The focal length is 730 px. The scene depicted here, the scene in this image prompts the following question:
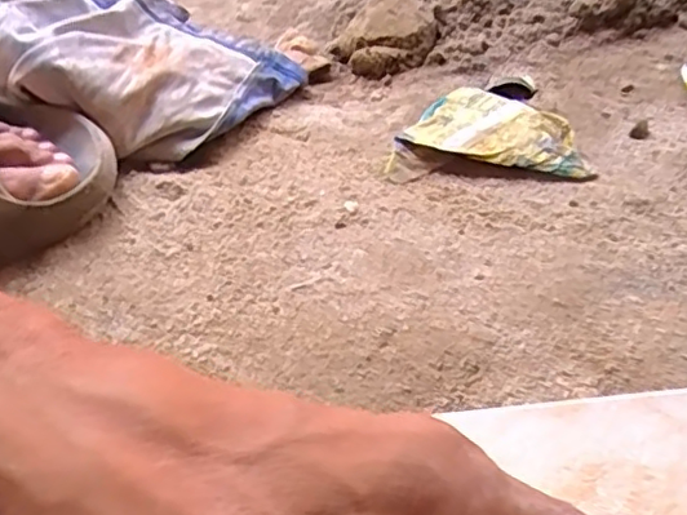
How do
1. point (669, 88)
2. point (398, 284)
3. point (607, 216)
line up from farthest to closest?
point (669, 88) > point (607, 216) > point (398, 284)

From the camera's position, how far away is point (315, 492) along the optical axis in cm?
13.8

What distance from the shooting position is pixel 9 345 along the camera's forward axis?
0.146m

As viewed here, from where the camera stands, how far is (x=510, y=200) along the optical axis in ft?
1.564

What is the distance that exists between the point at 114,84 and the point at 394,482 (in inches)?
16.74

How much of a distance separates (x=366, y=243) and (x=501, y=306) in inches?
3.67

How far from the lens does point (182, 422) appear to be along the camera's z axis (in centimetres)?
13.9

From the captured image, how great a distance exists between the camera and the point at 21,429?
133mm

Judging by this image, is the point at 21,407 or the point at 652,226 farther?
the point at 652,226

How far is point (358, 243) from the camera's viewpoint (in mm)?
445

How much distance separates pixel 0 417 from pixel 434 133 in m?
0.420

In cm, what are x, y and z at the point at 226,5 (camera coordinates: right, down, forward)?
(-12.1, -26.2, 77.7)

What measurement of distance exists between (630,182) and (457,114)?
0.449 ft

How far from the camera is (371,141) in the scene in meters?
0.533

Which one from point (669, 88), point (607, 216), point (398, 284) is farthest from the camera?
point (669, 88)

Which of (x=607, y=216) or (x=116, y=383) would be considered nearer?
(x=116, y=383)

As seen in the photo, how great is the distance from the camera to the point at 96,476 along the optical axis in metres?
0.127

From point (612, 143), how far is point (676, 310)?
0.548 ft

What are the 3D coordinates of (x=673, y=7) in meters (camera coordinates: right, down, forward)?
(0.285, -0.215, 0.622)

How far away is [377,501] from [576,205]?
0.367 meters

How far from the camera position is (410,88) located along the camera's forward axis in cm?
60.0

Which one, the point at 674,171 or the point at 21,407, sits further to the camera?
the point at 674,171

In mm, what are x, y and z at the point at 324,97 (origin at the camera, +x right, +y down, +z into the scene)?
(-15, -133, 614)
